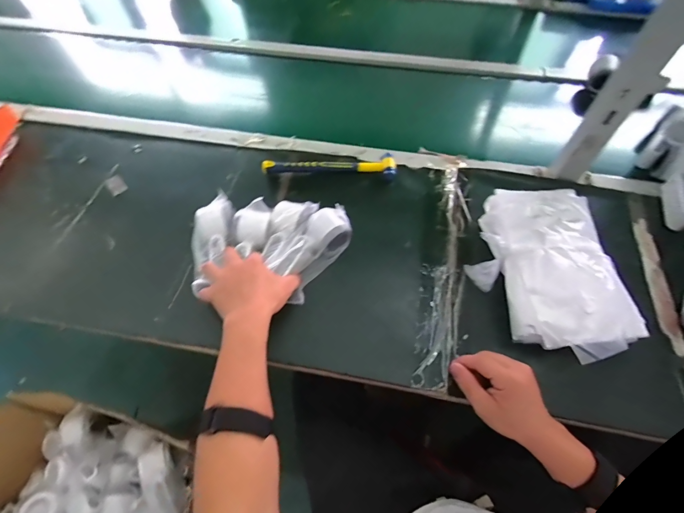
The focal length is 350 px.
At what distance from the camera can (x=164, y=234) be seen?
2.112ft

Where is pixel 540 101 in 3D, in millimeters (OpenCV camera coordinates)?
(734, -573, 1292)

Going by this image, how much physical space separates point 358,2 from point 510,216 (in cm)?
88.0

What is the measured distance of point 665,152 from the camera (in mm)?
624

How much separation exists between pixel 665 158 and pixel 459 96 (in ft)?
1.61

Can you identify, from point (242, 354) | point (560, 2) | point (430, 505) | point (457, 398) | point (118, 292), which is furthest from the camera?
point (560, 2)

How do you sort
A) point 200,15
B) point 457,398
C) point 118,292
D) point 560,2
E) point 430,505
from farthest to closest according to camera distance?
point 200,15, point 560,2, point 118,292, point 430,505, point 457,398

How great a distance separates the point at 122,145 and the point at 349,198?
0.48 meters

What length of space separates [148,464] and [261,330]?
1.421 ft

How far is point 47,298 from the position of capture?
23.63 inches

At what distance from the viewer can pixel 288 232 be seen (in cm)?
54.2

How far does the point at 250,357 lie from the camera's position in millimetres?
392

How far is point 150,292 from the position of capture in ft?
2.12

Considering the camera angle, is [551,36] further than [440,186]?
Yes

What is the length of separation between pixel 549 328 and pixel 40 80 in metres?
2.27

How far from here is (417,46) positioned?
114.0 centimetres

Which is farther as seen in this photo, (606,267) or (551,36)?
(551,36)

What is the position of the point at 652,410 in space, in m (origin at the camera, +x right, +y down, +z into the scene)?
(0.447, 0.223, 0.503)

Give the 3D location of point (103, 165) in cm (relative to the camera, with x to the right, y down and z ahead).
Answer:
(-46.6, -17.7, 68.1)

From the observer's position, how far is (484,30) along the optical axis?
1001 millimetres

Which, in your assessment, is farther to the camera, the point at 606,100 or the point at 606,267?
the point at 606,100

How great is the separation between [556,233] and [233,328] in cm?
46.2

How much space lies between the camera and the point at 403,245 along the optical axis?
59.2 cm
